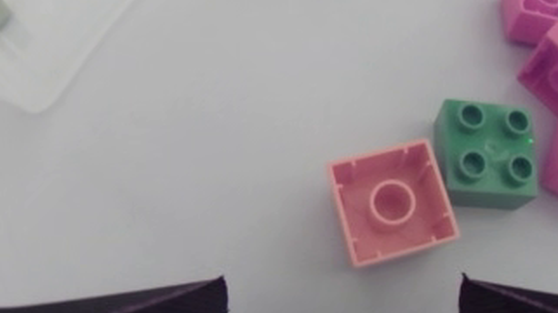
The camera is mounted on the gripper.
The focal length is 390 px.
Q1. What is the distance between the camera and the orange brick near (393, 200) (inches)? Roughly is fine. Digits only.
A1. 5

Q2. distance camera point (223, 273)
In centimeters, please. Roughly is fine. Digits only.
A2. 13

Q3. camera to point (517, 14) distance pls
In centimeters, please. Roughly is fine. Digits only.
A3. 12

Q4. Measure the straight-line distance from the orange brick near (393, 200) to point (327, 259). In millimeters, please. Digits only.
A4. 30

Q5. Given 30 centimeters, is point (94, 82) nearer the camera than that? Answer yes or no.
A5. Yes

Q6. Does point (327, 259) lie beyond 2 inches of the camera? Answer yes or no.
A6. Yes

